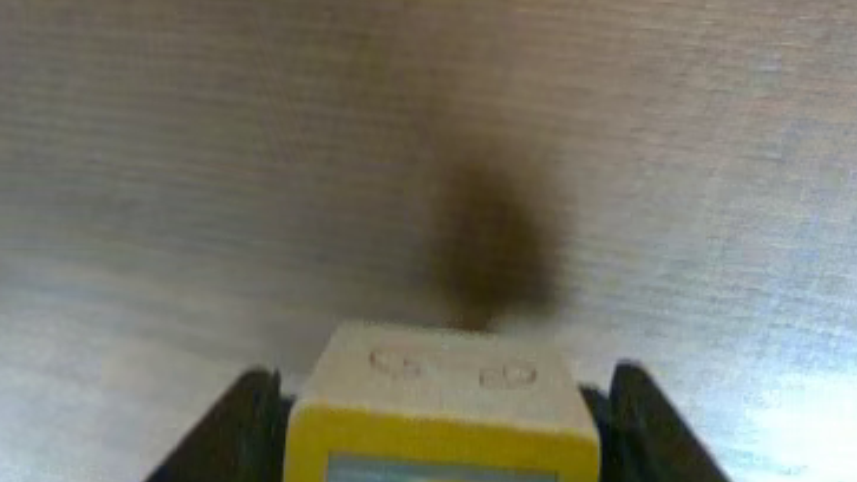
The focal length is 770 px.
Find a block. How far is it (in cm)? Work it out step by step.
Pixel: (442, 431)
Opposite edges: (286, 441), (598, 441)
Apparent span = 598 - 286 = 312 px
Actual span ≈ 3.2 cm
Distance = focal length * actual span / apparent span = 770 * 3.2 / 312 = 7.9 cm
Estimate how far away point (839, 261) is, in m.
0.104
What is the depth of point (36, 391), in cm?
12.5
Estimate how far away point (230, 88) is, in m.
0.112
